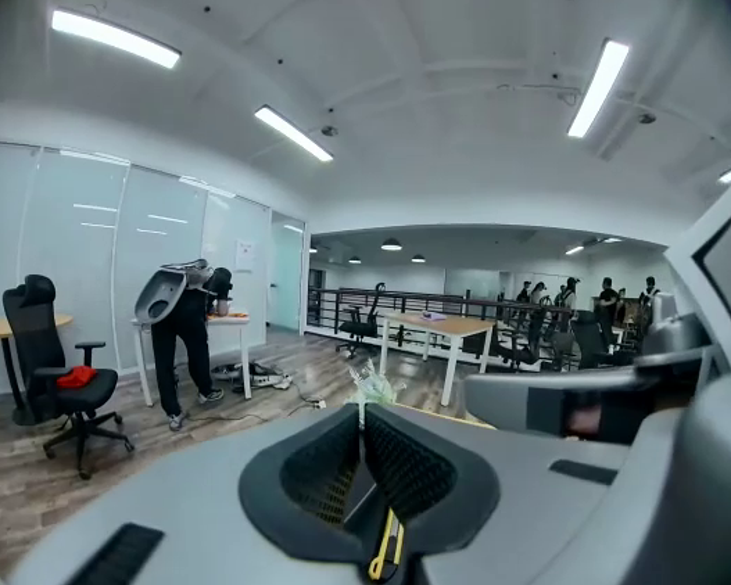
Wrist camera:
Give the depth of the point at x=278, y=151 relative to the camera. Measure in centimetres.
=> I'd estimate 294.6 centimetres.
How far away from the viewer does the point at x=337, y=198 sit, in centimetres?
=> Roughly 381.5 centimetres.
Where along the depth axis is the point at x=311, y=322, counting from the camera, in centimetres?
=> Roughly 469.4 centimetres from the viewpoint.
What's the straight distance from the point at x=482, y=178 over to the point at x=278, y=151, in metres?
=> Somewhere around 3.191 metres.
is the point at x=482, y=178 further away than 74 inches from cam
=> yep
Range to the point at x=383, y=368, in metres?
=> That's 2.333 metres.
